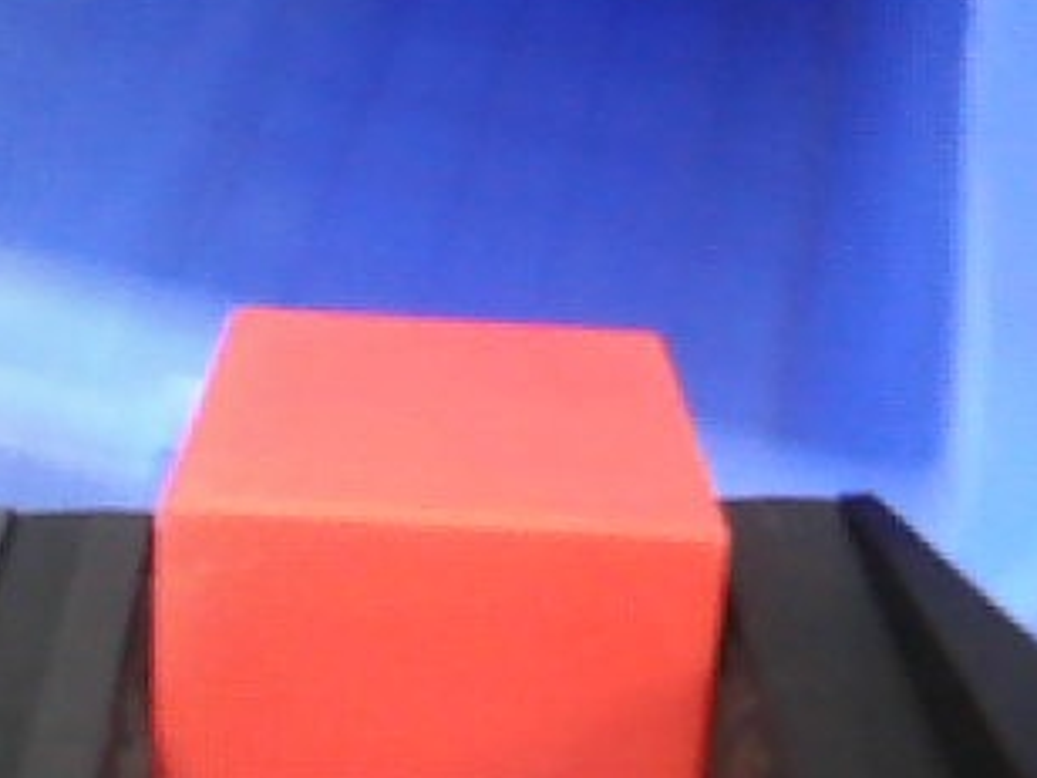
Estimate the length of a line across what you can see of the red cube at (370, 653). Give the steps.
Physical size: about 3.4 cm
Edge pixels: (153, 640), (714, 675)
Size in the image = sqrt((714 - 153)^2 + (675 - 640)^2) = 562 px
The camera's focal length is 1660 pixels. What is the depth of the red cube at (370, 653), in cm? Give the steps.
Depth = focal length * physical size / size in the image = 1660 * 3.4 / 562 = 10.0 cm
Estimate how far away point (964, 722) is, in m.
0.084
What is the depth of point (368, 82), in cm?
48.8
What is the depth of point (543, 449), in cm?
10.8
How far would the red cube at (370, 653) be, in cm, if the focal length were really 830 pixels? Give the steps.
Depth = focal length * physical size / size in the image = 830 * 3.4 / 562 = 5.0 cm
